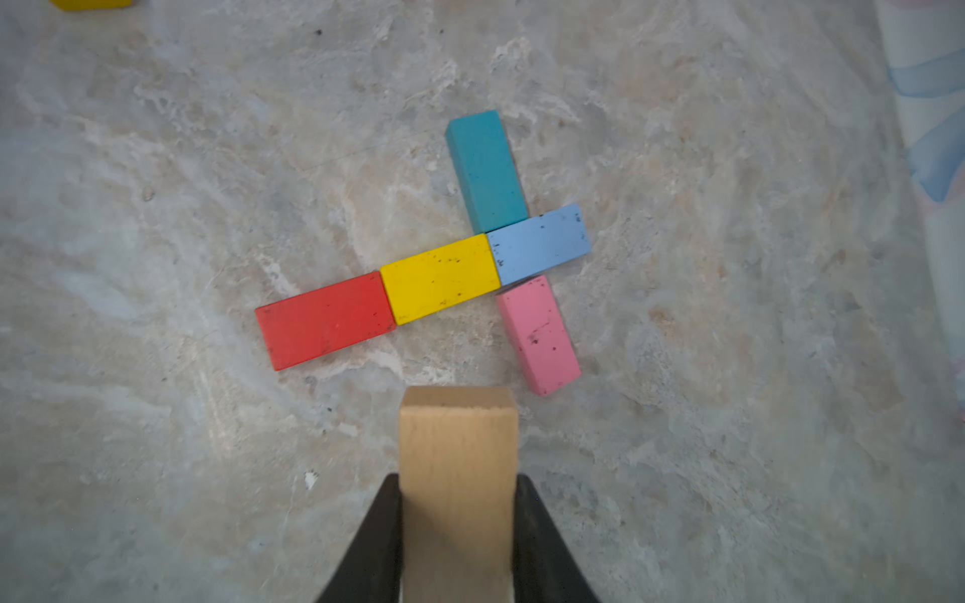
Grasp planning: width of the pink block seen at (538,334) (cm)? Roughly 3.1 cm
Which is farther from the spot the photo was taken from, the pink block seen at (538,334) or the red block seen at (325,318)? The pink block
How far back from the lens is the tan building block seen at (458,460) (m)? Roughly 0.082 m
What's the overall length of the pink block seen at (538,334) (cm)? Roughly 6.0 cm
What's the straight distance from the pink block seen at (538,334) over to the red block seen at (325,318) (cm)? Roughly 11.4 cm
